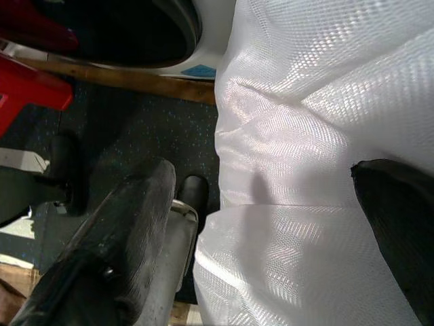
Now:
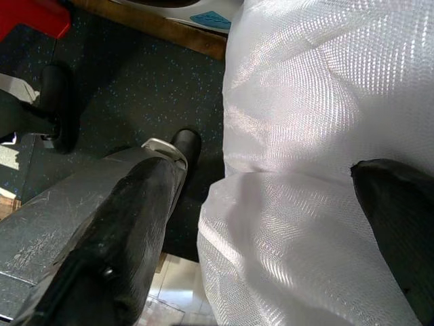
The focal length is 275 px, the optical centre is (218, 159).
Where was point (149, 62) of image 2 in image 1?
[148, 118]
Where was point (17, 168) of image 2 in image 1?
[33, 237]
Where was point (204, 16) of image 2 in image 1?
[194, 69]
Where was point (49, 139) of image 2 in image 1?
[61, 205]
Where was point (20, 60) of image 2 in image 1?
[29, 135]
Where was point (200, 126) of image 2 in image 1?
[205, 170]
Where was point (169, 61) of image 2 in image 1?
[167, 114]
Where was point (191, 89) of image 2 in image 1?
[191, 136]
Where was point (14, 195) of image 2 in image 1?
[32, 265]
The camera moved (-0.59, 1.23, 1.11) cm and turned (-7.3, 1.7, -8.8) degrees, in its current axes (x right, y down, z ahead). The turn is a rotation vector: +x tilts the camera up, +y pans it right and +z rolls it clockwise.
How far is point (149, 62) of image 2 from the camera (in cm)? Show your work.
Same point in image 1: (148, 118)
Lens distortion: small
Corrected for the turn = (148, 118) rotated by (7.3, -1.7, 8.8) degrees = (147, 70)
Shift in y = 70 - 62 = 8 px, too small to triangulate
Depth ≈ 59.0 cm
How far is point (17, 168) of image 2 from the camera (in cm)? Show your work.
Same point in image 1: (33, 237)
Lens distortion: small
Corrected for the turn = (33, 237) rotated by (7.3, -1.7, 8.8) degrees = (18, 172)
Shift in y = 172 - 168 = 4 px, too small to triangulate
Depth ≈ 66.4 cm
